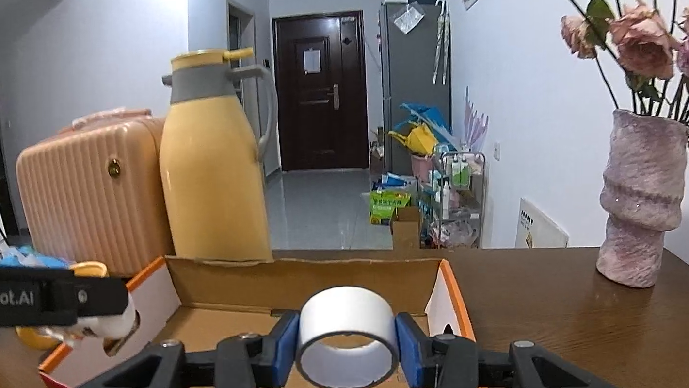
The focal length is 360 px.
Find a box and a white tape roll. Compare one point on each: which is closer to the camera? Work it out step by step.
Box: at (407, 219), depth ~ 215.6 cm
White tape roll: at (339, 311), depth ~ 13.0 cm
Compare the depths: 13.0 < 215.6
Closer to the camera: white tape roll
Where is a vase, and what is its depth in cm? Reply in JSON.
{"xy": [641, 197], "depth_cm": 35.1}
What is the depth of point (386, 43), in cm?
260.9
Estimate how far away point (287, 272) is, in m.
0.388
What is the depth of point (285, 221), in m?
3.125
